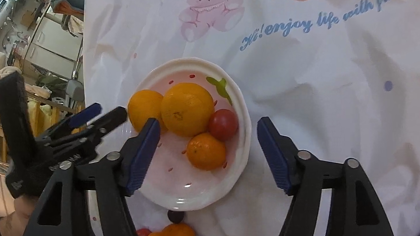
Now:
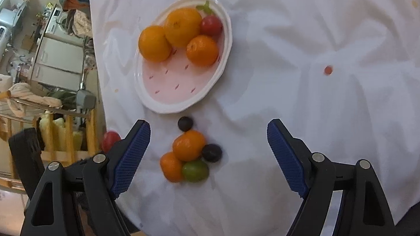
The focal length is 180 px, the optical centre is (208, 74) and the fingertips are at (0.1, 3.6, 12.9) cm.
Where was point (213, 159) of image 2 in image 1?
out of view
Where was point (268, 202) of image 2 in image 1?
out of view
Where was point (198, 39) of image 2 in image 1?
[204, 142]
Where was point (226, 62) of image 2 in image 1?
[236, 180]
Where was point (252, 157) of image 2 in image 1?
out of view
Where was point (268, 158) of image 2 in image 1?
out of view
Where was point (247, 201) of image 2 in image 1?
out of view
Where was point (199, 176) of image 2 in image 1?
out of view
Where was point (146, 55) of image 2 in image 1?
[135, 126]
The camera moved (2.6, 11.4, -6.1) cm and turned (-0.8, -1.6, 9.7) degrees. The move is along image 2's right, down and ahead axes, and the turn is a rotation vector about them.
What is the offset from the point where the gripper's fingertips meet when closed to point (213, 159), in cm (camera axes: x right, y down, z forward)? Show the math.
Same point in image 1: out of view, so can't triangulate
Depth by eye ≈ 19.3 cm
Right of the camera ≈ 0.6 cm
Down from the camera ≈ 9.9 cm
From the fingertips = (right, down, depth) - fingertips = (0.6, 9.9, 19.3) - (0.1, 3.6, 12.9) = (0.5, 6.3, 6.4) cm
Between the fingers? no
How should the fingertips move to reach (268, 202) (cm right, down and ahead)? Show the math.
Same point in image 1: out of view, so can't triangulate
Depth by eye ≈ 13.5 cm
Right of the camera ≈ 5.8 cm
Down from the camera ≈ 12.5 cm
From the fingertips = (right, down, depth) - fingertips = (5.8, 12.5, 13.5) - (0.1, 3.6, 12.9) = (5.7, 8.9, 0.6) cm
Between the fingers? no
